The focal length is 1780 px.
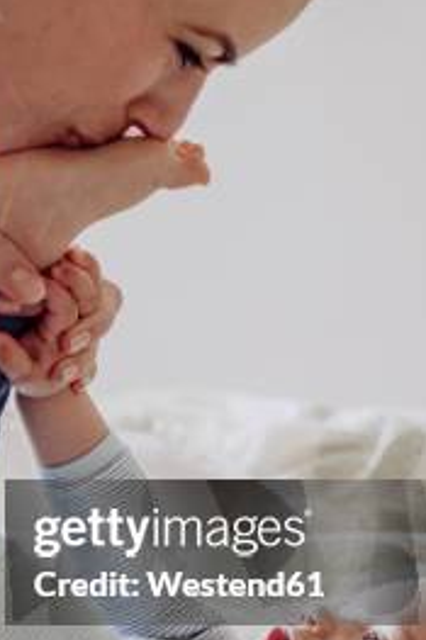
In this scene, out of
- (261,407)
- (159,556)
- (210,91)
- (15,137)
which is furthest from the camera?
(210,91)

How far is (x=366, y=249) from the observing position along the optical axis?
2.94 metres

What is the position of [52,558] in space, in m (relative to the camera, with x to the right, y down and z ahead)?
(-0.11, 0.16, 1.23)

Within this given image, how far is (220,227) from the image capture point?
9.51ft

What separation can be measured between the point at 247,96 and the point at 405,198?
0.31m

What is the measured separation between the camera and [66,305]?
46.9 inches

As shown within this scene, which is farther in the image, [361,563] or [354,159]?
[354,159]

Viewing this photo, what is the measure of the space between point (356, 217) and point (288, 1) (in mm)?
1893

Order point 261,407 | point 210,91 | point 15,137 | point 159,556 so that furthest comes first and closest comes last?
point 210,91 → point 261,407 → point 159,556 → point 15,137

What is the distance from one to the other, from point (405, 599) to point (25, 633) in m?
0.36

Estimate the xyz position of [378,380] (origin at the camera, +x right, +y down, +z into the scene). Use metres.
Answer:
(0.28, 0.10, 2.99)

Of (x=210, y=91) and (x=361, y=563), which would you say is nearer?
(x=361, y=563)

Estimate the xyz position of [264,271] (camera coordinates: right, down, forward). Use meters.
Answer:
(0.08, -0.08, 2.93)

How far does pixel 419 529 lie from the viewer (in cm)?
174

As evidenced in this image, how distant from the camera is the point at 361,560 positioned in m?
1.50

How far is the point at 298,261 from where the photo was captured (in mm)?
2934

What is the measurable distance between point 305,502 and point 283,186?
4.08 feet

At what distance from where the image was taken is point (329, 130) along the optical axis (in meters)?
2.90

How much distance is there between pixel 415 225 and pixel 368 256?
91 millimetres

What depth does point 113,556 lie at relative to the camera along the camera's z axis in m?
1.35

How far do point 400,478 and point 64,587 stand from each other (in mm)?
738

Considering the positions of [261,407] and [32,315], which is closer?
[32,315]

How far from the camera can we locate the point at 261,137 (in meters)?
2.89
